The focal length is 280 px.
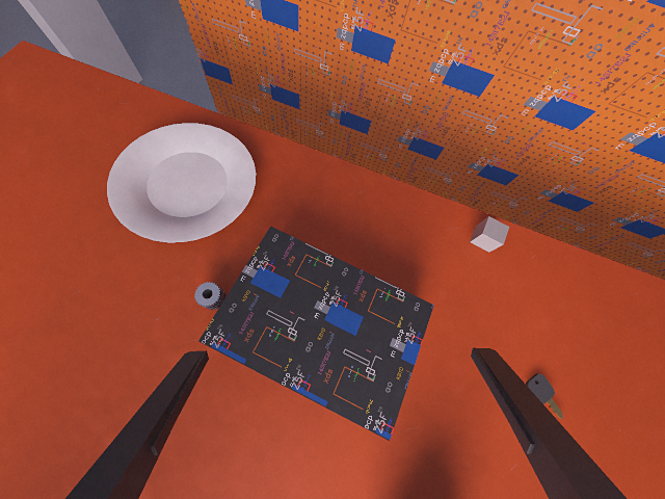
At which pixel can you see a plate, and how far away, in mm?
(181, 182), 310 mm

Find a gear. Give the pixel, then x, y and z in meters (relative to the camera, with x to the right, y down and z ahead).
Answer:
[207,293], at (-0.119, 0.042, 0.265)

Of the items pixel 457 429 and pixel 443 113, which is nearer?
pixel 457 429

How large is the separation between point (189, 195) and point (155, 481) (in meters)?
0.257

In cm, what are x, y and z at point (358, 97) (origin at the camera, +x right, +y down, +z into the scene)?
(5.9, -34.0, 62.5)

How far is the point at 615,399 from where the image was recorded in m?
0.280

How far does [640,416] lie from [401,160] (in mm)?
632

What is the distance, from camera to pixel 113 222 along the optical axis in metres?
0.291

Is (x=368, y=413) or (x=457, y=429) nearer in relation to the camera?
(x=368, y=413)

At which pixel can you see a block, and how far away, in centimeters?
(489, 234), 30.4 centimeters

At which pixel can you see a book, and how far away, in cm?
[322,330], 24.0 cm

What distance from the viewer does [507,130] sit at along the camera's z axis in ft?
1.877

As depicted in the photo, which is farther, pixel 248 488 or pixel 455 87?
pixel 455 87

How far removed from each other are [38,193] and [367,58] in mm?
548

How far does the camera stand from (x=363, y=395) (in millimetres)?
226

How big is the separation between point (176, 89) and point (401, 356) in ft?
5.250

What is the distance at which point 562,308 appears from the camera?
1.014 feet

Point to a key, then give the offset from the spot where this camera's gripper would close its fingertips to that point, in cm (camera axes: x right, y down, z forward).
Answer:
(543,392), offset (20.3, 9.7, 15.8)

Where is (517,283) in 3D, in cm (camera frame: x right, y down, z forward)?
(20.8, 3.8, 31.4)

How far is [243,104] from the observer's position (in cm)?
77.2

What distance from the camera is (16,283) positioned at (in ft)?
0.857

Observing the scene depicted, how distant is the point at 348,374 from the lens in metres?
0.230
